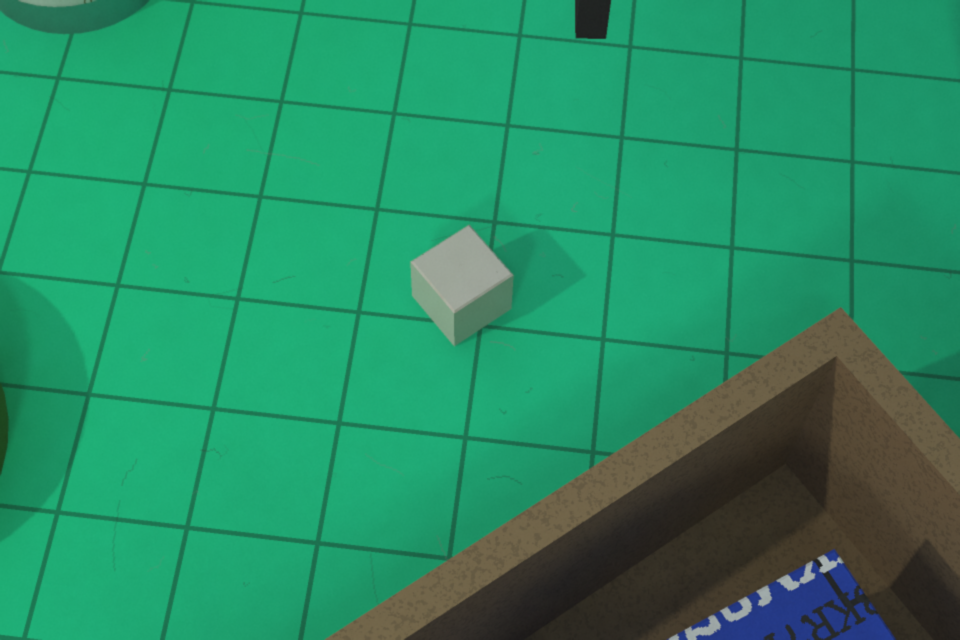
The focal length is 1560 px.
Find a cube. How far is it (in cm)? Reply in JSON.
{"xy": [461, 285], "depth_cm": 47.9}
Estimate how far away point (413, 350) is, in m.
0.494
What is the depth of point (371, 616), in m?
0.375
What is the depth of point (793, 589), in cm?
38.5
